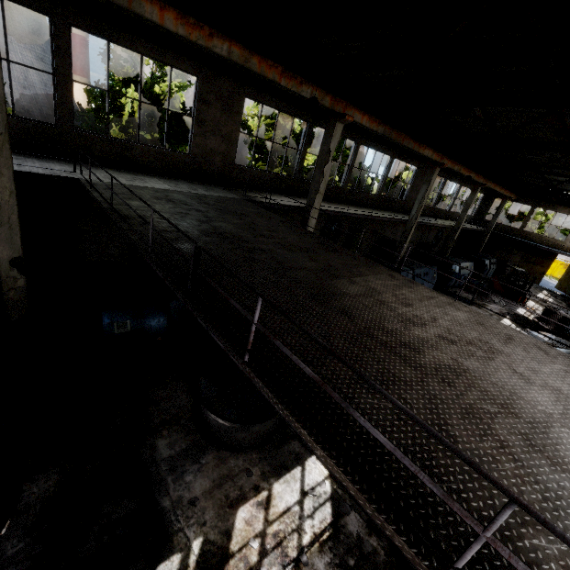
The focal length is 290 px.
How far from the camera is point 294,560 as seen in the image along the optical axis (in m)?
4.75

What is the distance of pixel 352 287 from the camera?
5083 mm

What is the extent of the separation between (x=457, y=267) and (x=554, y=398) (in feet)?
70.4

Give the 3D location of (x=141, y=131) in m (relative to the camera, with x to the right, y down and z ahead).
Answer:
(-7.14, -7.66, 14.71)

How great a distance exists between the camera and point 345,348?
3.26 m

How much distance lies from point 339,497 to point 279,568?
1.73 meters

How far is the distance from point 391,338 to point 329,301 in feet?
3.29

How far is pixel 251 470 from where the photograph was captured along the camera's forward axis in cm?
590

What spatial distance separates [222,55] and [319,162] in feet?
17.8

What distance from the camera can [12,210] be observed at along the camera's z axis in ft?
21.6

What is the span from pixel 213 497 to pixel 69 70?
11.4 metres

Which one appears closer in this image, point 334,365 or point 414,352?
point 334,365

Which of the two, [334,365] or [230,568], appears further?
[230,568]

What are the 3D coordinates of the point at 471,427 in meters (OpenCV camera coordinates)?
(1.64, 1.25, 2.58)

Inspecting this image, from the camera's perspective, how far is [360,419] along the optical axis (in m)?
1.79

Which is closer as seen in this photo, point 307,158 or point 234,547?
point 234,547

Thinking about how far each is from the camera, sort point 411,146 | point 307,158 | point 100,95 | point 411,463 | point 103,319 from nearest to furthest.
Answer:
point 411,463, point 103,319, point 100,95, point 411,146, point 307,158

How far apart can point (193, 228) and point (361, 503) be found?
17.7 feet

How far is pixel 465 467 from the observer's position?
2.17 metres

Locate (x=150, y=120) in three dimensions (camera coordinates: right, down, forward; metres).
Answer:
(-7.30, -8.97, 16.07)

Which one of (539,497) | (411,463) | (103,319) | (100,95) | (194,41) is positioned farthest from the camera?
(100,95)

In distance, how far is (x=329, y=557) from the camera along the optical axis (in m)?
4.90

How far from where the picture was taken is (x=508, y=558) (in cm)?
126
